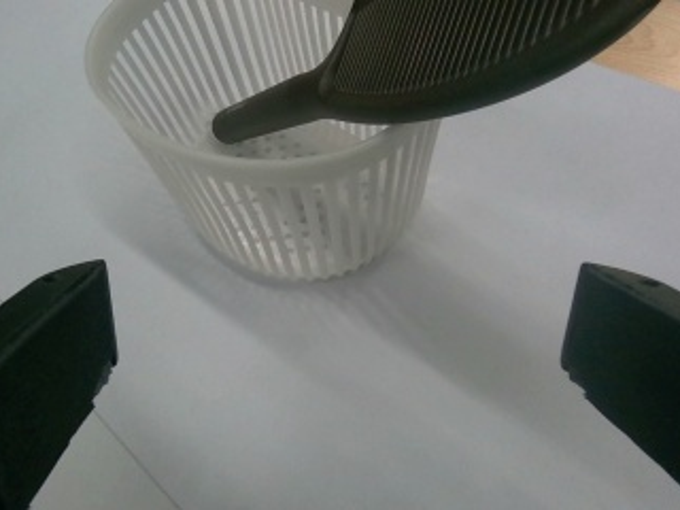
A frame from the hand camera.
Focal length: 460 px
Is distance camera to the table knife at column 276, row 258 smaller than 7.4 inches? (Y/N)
There isn't a table knife in this view.

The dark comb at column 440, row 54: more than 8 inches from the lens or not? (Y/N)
N

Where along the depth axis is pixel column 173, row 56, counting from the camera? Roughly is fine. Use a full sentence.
The camera is separated from pixel column 173, row 56 by 8 inches.

